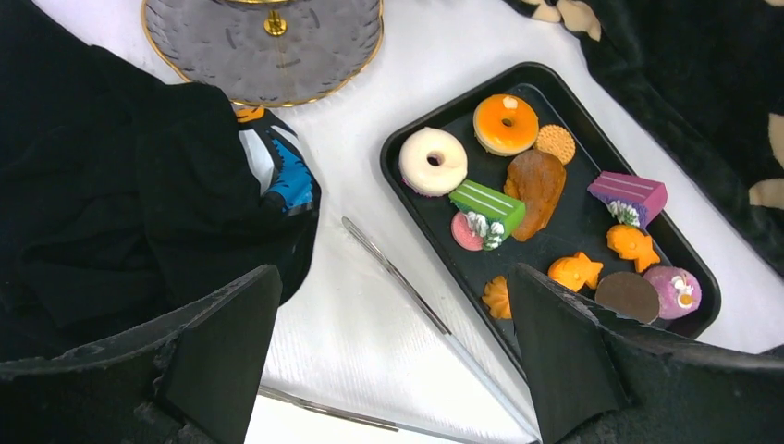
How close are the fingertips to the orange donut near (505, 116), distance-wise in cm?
32.7 centimetres
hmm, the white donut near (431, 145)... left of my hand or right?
right
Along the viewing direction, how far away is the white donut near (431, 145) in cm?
39.9 centimetres
